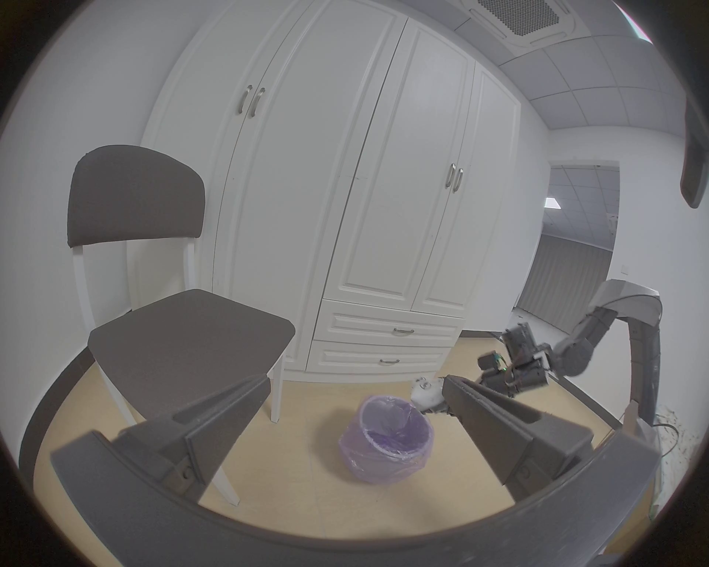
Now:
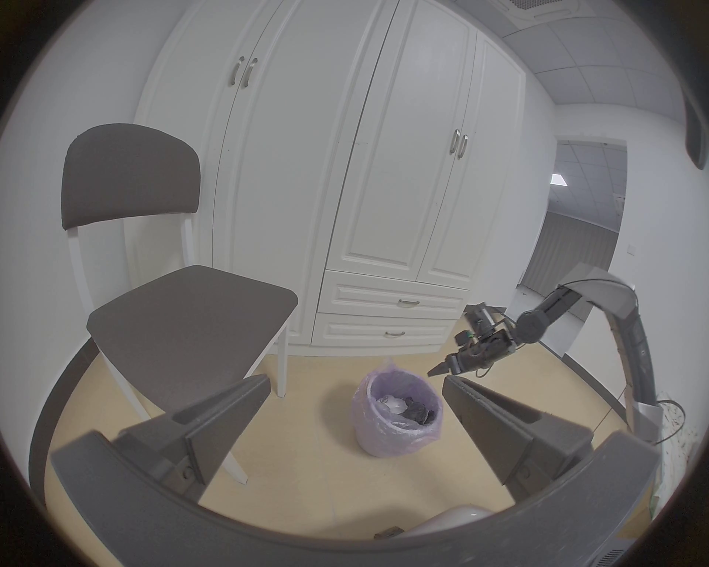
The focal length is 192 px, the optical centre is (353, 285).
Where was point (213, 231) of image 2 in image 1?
[214, 256]
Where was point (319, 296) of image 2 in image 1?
[316, 323]
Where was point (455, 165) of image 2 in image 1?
[451, 198]
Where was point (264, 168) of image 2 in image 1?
[267, 199]
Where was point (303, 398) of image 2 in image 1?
[296, 424]
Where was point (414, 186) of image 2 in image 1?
[410, 219]
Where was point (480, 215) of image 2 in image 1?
[474, 246]
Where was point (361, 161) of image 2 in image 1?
[360, 196]
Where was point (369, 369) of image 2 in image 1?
[363, 396]
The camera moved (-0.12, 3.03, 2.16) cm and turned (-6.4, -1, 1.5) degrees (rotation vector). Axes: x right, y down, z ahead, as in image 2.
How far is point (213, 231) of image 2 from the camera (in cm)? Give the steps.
Match in image 1: (214, 256)
Lens distortion: too large to triangulate
Estimated depth: about 52.9 cm
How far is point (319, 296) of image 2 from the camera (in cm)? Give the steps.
Match in image 1: (316, 323)
Lens distortion: small
With the camera's turn undone = (316, 323) rotated by (6.4, 1, -1.5) degrees = (321, 302)
Disparity in y = 302 - 296 = 6 px, too small to triangulate
Estimated depth: about 73.1 cm
